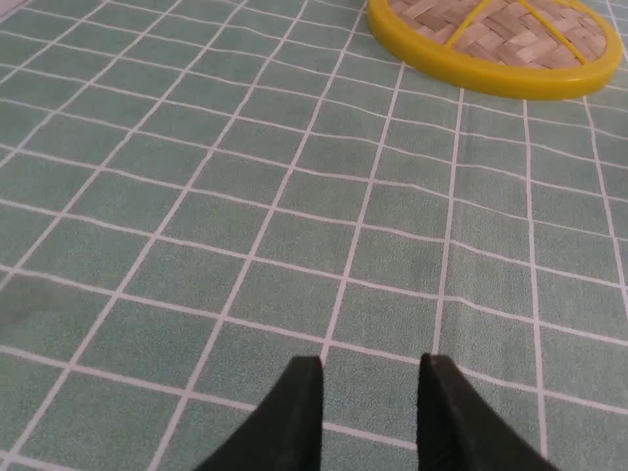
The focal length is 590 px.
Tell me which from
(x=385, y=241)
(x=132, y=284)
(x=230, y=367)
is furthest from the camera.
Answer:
(x=385, y=241)

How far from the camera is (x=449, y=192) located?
1.140ft

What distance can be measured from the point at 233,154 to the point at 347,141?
0.073 m

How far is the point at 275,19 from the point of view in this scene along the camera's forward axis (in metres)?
0.490

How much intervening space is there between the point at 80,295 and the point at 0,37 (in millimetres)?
252

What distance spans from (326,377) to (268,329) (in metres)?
0.035

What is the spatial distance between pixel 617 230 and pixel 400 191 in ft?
0.424

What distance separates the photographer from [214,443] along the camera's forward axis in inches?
8.83

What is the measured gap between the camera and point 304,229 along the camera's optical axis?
1.026 feet

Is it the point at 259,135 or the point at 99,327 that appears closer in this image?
the point at 99,327

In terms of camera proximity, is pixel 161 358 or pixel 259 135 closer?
pixel 161 358

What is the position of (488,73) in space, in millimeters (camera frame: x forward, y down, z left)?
(431, -119, -129)

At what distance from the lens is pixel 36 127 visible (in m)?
0.355

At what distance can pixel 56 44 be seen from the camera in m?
0.427

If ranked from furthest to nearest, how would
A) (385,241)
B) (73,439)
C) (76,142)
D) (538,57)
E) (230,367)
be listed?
(538,57), (76,142), (385,241), (230,367), (73,439)

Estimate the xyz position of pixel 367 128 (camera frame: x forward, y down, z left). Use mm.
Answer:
(389, -71, -36)

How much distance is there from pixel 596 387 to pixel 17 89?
0.369m

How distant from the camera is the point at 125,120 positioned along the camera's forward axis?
369mm

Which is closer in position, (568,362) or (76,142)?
(568,362)

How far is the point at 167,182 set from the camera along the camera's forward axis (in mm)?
331

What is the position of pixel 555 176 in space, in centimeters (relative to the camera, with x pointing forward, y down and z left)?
(37.1, -3.8, -15.4)

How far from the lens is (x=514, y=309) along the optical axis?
0.285 m

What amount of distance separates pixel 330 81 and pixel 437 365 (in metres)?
0.347
